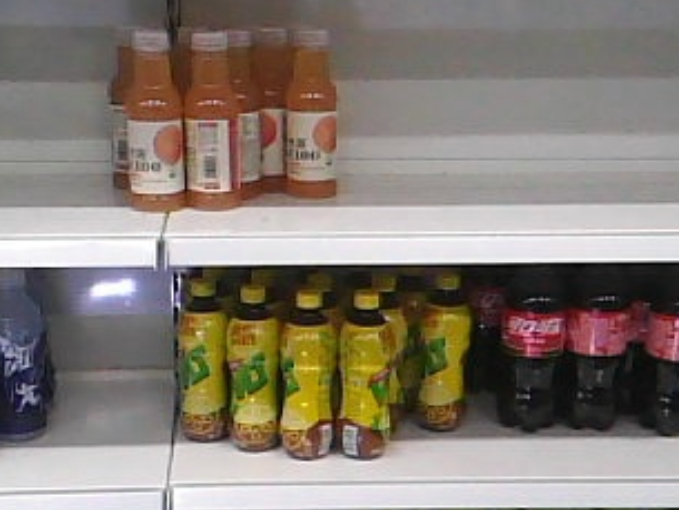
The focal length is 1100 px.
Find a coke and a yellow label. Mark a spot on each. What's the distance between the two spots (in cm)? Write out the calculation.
Coke: at (535, 297), depth ~ 136.9 cm
Yellow label: at (203, 328), depth ~ 132.7 cm
Offset across the image ~ 41.0 cm
Depth offset = 136.9 - 132.7 = 4.2 cm
Total distance = sqrt(offset across the image**2 + depth offset**2) = sqrt(41.0**2 + 4.2**2) = 41.2 cm
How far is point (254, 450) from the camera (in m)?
1.35
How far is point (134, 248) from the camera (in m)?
1.16
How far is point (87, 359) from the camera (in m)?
1.59
